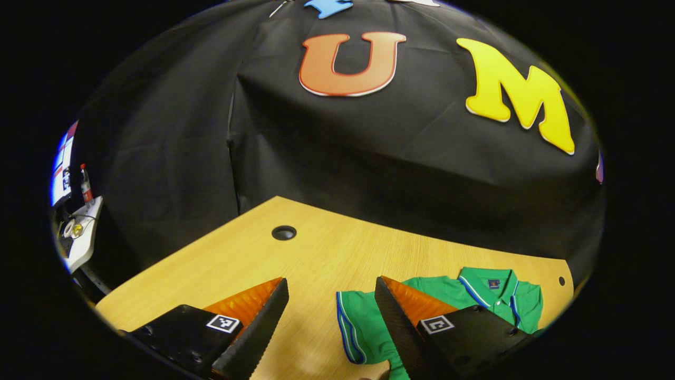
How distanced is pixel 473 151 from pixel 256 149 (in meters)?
0.606

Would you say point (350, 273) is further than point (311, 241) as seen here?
No

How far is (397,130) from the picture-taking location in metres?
0.317

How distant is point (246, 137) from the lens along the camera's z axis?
0.491m

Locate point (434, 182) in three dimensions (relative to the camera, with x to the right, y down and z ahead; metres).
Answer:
(0.217, -0.024, 0.331)

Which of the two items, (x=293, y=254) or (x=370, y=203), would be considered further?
(x=370, y=203)

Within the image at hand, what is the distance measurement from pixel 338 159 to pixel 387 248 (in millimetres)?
259

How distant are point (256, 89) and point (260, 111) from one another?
3.69 inches

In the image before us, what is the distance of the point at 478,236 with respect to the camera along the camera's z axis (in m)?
0.322

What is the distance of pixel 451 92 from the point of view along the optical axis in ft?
0.754

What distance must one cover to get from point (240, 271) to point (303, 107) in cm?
43.5

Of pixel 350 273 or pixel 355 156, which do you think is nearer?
pixel 350 273

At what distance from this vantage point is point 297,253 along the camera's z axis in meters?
0.295

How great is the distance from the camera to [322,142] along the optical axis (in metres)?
0.404

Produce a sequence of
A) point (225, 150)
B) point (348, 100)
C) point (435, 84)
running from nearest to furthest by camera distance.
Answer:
point (435, 84) → point (348, 100) → point (225, 150)

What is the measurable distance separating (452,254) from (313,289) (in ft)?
0.992

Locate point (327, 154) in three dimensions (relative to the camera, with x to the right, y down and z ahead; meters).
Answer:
(-0.023, -0.107, 0.414)

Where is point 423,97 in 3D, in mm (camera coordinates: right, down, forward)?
(177, -222, 263)

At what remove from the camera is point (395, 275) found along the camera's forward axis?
25.0 centimetres

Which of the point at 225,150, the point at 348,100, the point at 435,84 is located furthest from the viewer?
the point at 225,150

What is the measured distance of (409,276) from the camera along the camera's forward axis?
24.5 centimetres

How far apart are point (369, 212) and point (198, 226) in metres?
0.642

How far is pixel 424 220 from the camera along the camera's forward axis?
0.381 m
